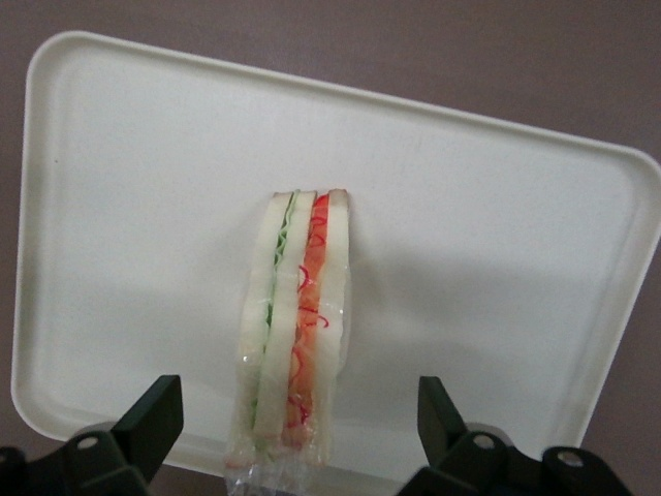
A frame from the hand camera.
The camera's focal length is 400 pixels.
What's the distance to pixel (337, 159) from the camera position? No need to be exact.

9 in.

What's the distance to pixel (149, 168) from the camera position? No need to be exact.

10 in.

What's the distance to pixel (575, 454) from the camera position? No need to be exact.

4 in.

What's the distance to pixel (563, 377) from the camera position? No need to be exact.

10 in.

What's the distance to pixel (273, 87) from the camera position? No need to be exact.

9 in.

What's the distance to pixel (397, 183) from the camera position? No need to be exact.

9 in.

